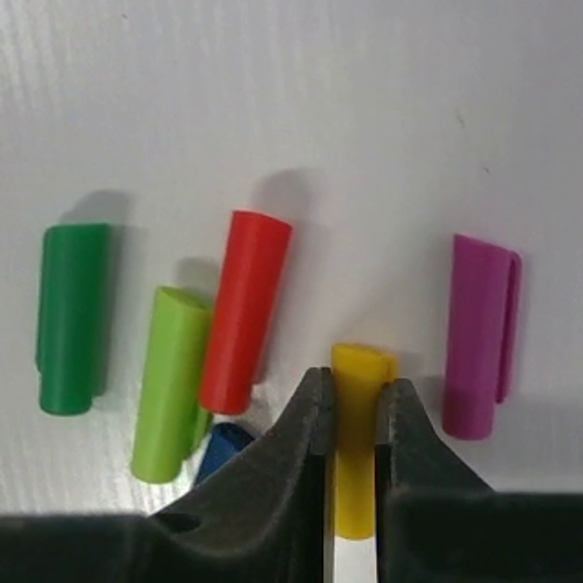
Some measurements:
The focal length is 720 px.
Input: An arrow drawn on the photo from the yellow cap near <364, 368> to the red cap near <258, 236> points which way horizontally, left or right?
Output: Left
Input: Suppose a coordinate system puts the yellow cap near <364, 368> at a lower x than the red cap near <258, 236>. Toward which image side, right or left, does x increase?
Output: Left
